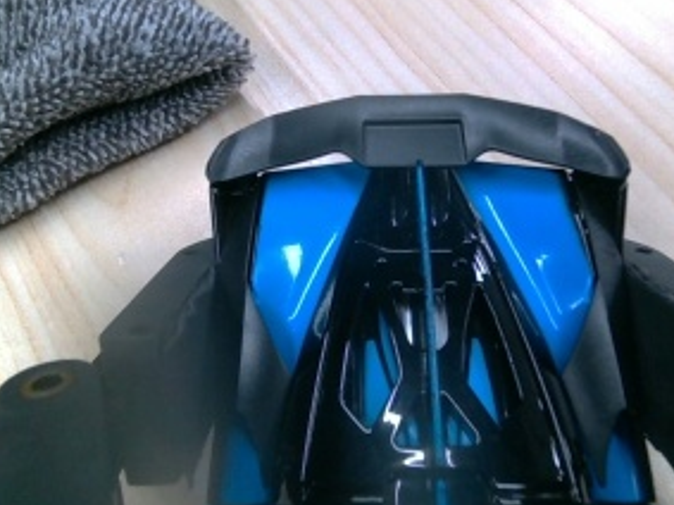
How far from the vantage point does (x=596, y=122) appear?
0.125 metres

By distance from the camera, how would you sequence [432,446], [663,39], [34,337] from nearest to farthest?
[432,446], [34,337], [663,39]

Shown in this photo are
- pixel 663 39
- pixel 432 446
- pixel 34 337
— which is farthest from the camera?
pixel 663 39

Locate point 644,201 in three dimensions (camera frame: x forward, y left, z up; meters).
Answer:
(0.115, -0.071, 0.012)

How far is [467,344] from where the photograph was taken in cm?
6.6

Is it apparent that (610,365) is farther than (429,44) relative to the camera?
No

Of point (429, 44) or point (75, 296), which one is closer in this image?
point (75, 296)

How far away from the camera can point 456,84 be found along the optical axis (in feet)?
0.436

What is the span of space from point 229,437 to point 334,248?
0.093 feet

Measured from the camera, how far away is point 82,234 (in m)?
0.120

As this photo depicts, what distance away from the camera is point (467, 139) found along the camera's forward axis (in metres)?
0.076

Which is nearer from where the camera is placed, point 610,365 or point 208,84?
point 610,365

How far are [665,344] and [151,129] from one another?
11.4 centimetres

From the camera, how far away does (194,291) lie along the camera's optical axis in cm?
7.6

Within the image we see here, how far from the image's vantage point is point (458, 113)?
0.252 feet

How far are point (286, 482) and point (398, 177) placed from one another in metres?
0.044

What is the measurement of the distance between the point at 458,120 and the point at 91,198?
0.090 metres

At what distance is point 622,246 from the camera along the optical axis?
0.074 m

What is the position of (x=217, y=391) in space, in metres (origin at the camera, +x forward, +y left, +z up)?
(0.079, 0.018, -0.021)

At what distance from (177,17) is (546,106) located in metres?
0.091

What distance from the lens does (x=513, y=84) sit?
0.433 ft

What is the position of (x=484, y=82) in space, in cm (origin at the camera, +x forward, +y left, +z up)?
(13.3, -3.9, 4.5)
